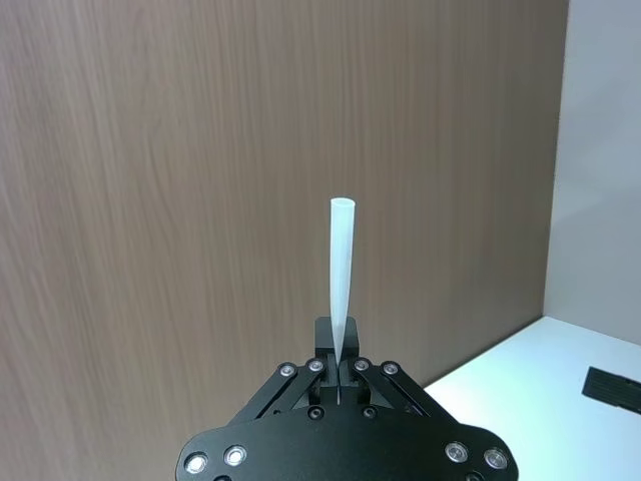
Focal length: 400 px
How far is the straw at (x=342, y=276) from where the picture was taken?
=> 14.9cm
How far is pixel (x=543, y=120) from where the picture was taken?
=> 64.2cm
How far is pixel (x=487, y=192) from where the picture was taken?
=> 58.9cm
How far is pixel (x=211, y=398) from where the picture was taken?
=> 38.4cm
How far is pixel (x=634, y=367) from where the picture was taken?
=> 62.8cm
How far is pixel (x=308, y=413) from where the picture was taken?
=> 12.9cm
